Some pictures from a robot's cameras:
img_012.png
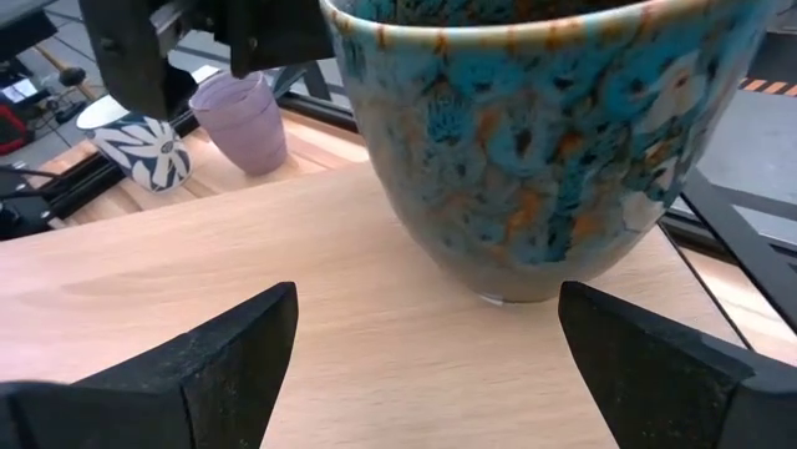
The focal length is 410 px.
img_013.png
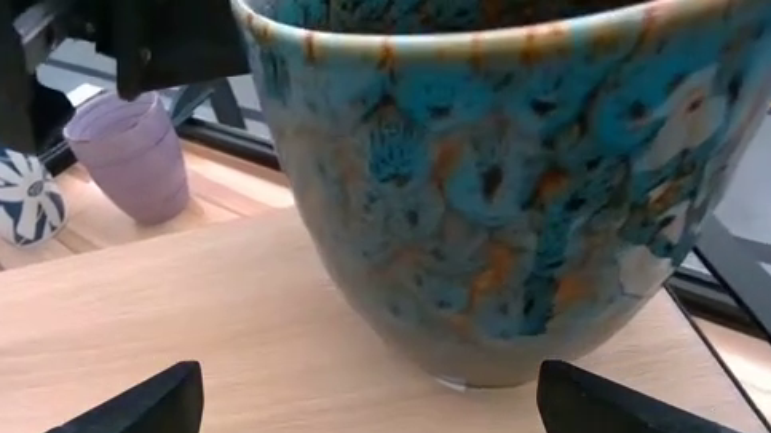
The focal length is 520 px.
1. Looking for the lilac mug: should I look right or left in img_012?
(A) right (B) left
(B)
